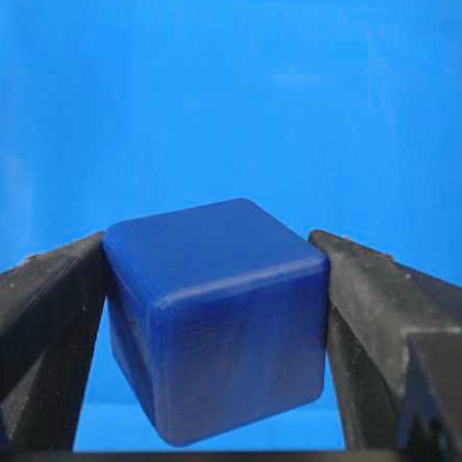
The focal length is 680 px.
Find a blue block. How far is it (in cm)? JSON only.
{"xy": [215, 316], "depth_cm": 13.0}
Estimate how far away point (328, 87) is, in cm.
45.8
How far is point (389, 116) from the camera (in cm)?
45.2
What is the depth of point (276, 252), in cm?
14.0
